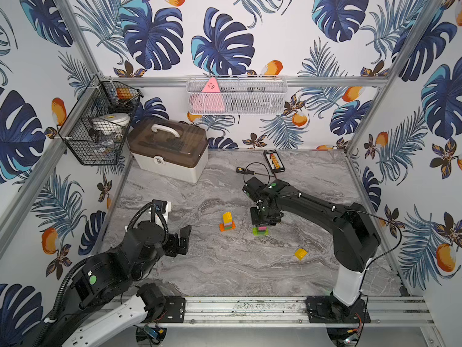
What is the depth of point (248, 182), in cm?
74.6
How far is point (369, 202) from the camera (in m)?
1.090
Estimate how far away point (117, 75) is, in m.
0.941
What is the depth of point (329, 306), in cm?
74.8
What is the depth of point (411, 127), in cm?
84.3
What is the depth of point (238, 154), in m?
1.221
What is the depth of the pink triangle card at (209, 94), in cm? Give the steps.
Real size: about 12.6 cm
Endpoints: (209, 78), (209, 111)
Size in the image = 111 - 78 = 33 px
Focal length: about 230 px
Depth = focal length * real size / size in the image = 230 * 12.6 / 33 = 87.8 cm
